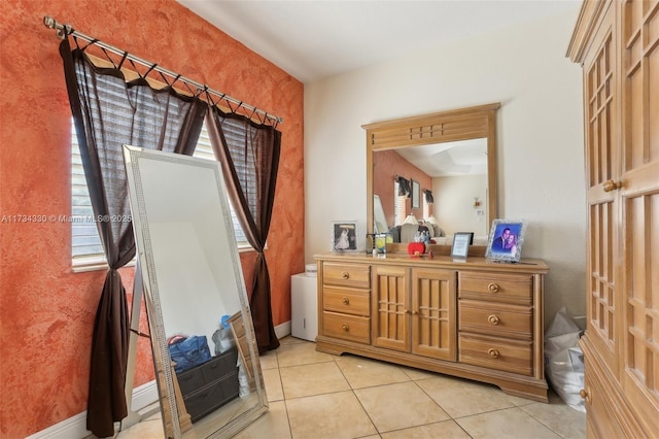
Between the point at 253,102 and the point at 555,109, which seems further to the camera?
the point at 253,102

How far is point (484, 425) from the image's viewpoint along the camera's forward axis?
182cm

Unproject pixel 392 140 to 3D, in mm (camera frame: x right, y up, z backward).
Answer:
(599, 745, -3053)

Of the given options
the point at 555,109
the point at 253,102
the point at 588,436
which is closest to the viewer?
the point at 588,436

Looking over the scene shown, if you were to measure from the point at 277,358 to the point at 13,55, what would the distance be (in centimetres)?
254

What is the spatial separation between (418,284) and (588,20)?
1790mm

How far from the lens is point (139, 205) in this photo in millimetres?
1586

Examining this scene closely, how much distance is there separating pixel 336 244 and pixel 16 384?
7.55ft

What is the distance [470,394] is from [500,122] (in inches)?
81.3

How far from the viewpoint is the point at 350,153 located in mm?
3320

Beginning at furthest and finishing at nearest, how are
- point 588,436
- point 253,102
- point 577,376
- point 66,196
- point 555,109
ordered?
point 253,102 > point 555,109 > point 577,376 > point 66,196 > point 588,436

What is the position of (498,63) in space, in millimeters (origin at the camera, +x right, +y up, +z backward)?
(1378, 1269, -2625)

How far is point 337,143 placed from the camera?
134 inches

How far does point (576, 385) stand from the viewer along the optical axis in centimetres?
199

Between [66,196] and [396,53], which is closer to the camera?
[66,196]

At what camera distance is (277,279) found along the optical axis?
3223 millimetres

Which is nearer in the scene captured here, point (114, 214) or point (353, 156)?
point (114, 214)

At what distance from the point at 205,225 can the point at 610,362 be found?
1.91m

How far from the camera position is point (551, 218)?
8.01 feet

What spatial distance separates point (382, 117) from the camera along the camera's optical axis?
314 centimetres

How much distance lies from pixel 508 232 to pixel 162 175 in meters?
2.36

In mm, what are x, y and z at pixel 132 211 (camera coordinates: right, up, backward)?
(-950, 37, -1555)

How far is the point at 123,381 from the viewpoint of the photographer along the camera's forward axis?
1729 millimetres
